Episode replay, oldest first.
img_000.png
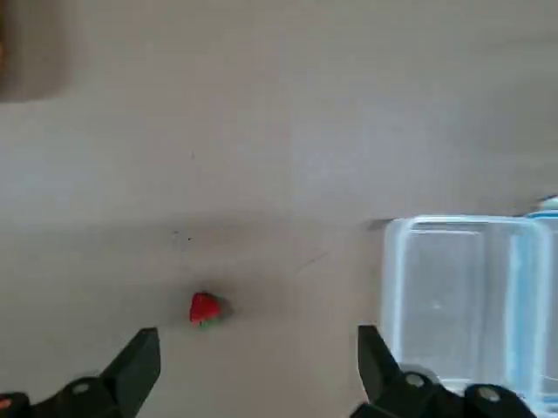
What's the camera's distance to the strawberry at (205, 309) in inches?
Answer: About 13.3 inches
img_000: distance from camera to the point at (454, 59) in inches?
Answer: About 13.4 inches
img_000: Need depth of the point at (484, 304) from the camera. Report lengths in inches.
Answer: About 13.8 inches
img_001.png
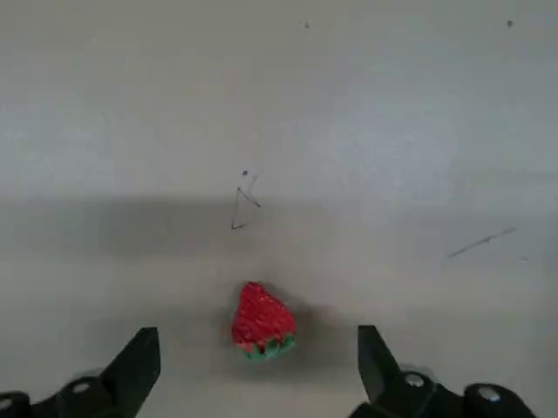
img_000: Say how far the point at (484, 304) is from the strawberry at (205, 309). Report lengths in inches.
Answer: About 11.4 inches
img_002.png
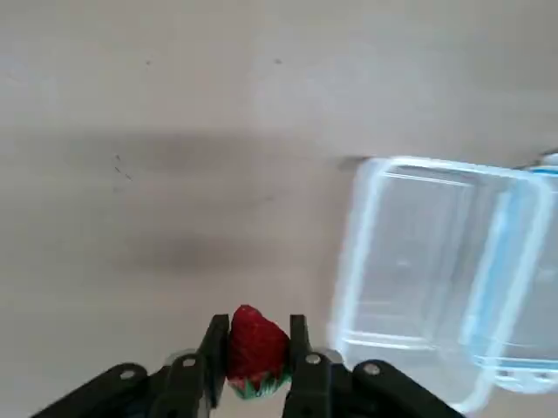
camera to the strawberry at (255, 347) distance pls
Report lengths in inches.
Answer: About 5.5 inches
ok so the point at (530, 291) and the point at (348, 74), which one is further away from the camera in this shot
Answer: The point at (530, 291)
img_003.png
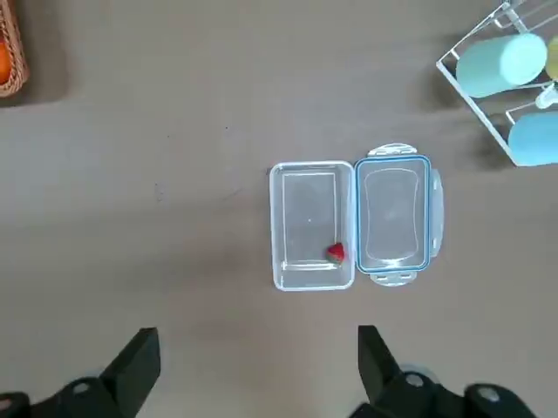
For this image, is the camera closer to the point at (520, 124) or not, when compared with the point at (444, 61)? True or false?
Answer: True
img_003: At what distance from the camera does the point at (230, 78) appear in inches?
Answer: About 21.9 inches
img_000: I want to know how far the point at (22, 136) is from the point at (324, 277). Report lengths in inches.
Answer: About 13.7 inches
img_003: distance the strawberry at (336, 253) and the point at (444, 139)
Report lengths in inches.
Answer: About 10.4 inches
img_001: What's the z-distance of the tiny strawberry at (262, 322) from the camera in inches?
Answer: About 6.4 inches
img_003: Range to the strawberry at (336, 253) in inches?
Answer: About 23.0 inches
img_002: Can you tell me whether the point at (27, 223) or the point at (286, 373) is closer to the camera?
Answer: The point at (286, 373)
